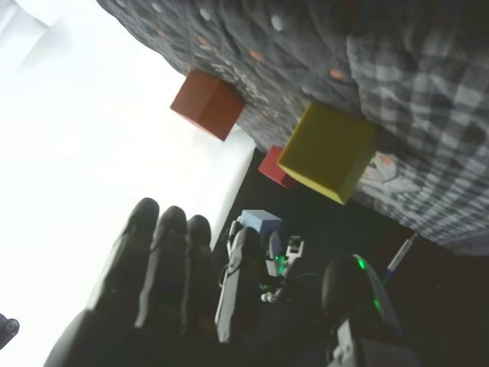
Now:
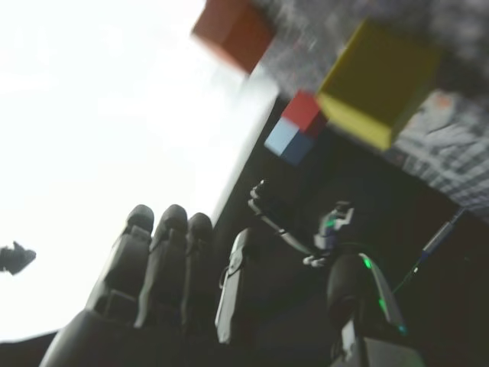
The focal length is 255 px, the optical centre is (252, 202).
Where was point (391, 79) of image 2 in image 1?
[337, 148]
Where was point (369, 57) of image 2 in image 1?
[318, 131]
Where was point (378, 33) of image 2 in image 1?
[323, 113]
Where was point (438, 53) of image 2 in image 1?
[371, 127]
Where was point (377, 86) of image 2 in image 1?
[326, 153]
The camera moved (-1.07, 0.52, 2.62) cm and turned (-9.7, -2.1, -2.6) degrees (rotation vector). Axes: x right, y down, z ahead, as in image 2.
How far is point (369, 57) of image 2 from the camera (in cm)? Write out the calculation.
Match in image 1: (318, 131)
Lens distortion: small
Corrected for the turn = (318, 131) rotated by (9.7, 2.1, 2.6) degrees = (337, 84)
Disparity in x = 337 − 369 = -32 px
Pixels from centre = 337 − 252 = 85 px
Depth = (focal length × move right − pixels from centre × move ahead) / disparity = (255 × (-1.07) − 85 × 2.62) / (-32) = (-272.85 − 222.7) / (-32) = -495.55 / (-32) = 15.5 cm
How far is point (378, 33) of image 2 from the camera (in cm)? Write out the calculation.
Match in image 1: (323, 113)
Lens distortion: too large to triangulate
Depth by eye ≈ 14.3 cm
